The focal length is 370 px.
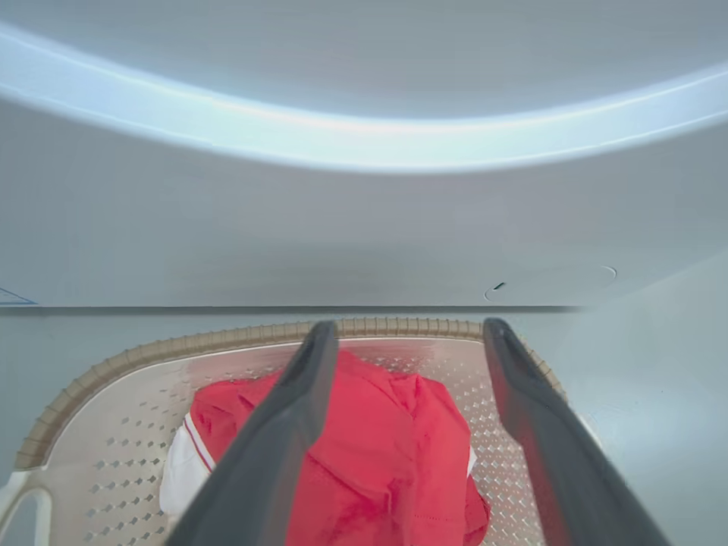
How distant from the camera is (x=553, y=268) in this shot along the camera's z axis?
0.777ft

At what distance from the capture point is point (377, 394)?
0.19 metres

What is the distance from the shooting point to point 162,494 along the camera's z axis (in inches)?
8.62

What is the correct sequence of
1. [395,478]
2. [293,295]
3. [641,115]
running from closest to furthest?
[641,115]
[395,478]
[293,295]

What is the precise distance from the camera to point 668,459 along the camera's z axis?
1.032 feet

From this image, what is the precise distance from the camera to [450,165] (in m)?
0.14

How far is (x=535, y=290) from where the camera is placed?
11.08 inches

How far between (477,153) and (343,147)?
0.165 ft

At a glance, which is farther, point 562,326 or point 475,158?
point 562,326

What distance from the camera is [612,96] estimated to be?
0.12 meters

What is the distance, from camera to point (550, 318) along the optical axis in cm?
35.5

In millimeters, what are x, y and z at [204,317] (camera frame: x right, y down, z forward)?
(-129, 37, 320)

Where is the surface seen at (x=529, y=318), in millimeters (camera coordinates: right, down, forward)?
(163, 46, 352)

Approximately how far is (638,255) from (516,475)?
0.519 feet

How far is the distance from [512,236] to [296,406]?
0.15 meters

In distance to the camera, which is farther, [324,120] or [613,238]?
[613,238]

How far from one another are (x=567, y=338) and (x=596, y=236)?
0.631ft

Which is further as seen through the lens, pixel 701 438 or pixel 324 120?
pixel 701 438

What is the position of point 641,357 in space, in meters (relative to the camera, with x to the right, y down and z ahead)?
(0.287, 0.089, 0.354)

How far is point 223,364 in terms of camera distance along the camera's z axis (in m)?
0.19

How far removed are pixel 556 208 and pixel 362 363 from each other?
12.5 cm

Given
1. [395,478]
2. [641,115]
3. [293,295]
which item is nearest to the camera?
[641,115]
